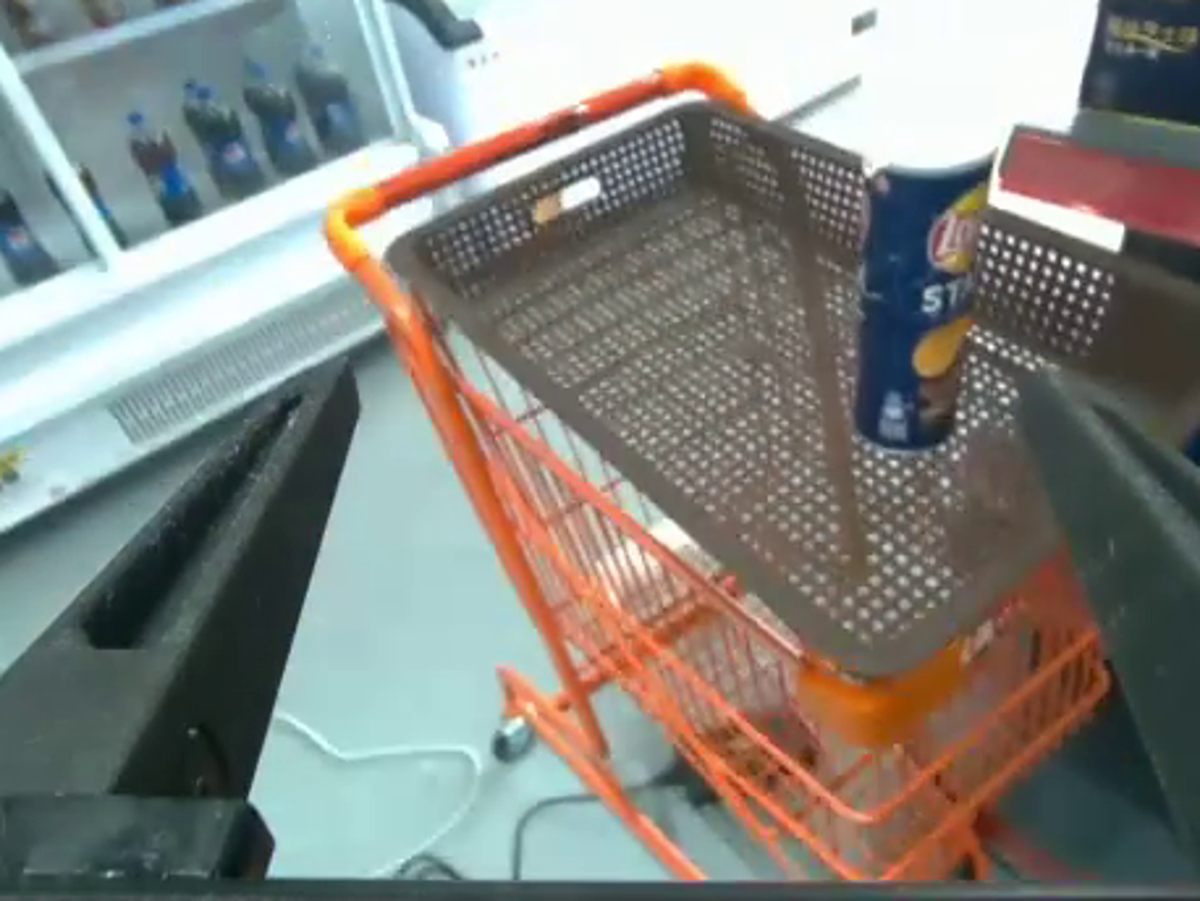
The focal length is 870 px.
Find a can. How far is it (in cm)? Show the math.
Position in the image: (926, 299)
Edges: (862, 291), (968, 306)
Span in the image = sqrt((968 - 862)^2 + (306 - 291)^2) = 107 px
True span: about 5.7 cm
Distance from the camera = focal length * true span / span in the image = 870 * 5.7 / 107 = 46.3 cm
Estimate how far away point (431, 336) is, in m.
0.62
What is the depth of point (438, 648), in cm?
128.3
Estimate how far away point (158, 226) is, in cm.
153.6
